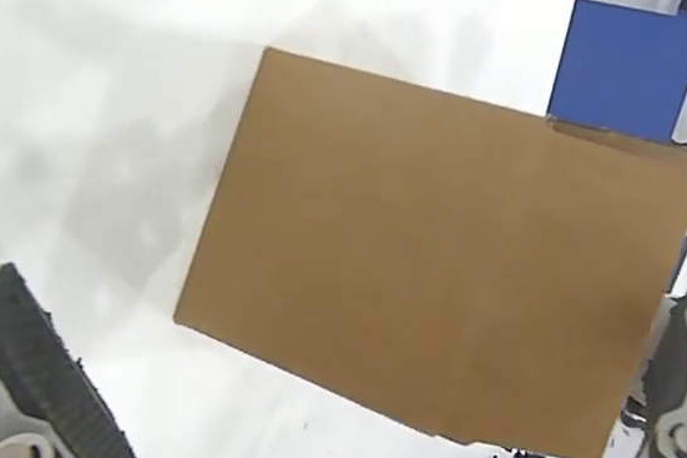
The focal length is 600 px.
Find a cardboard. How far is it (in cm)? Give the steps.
Position in the image: (456, 265)
Edges: (553, 455), (623, 138)
Span in the image = sqrt((623 - 553)^2 + (455 - 138)^2) = 325 px
True span: about 7.8 cm
Depth = focal length * true span / span in the image = 600 * 7.8 / 325 = 14.4 cm
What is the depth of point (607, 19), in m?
0.99
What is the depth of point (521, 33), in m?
0.39
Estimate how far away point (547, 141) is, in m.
0.14
